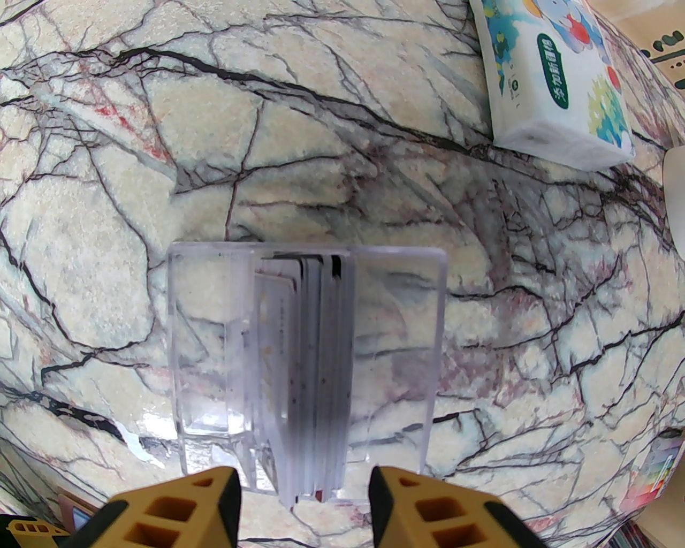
Between the colourful printed tissue pack and the image centre, which has the larger pixel x-coordinate, the centre or the object? Format: JSON
=> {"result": "the object"}
If a vertical line through the gripper splits the frame and I delete the piece holding the colourful printed tissue pack, is it the right or left piece that gets deleted? Format: JSON
=> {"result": "right"}
